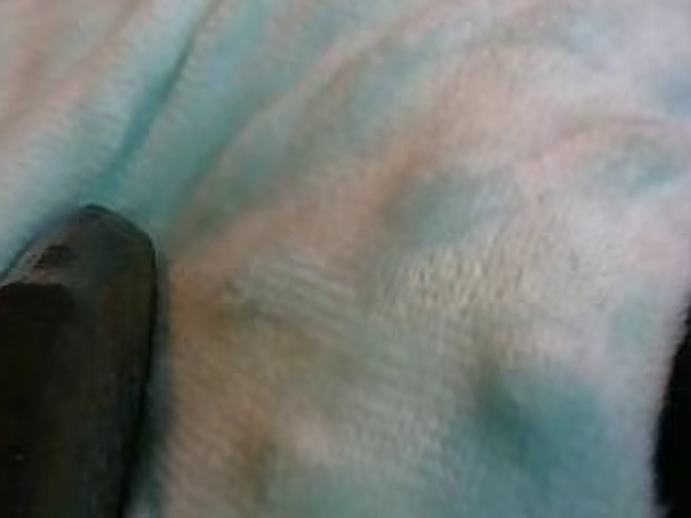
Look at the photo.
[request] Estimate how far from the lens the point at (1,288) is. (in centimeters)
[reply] 7.9 centimeters
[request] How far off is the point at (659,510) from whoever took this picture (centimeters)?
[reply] 7.6 centimeters
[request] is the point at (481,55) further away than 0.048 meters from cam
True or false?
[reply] True
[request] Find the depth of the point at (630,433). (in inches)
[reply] 2.7 inches
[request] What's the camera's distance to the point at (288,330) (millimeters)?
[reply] 76 millimeters
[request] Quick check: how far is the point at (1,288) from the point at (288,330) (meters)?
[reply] 0.027 meters
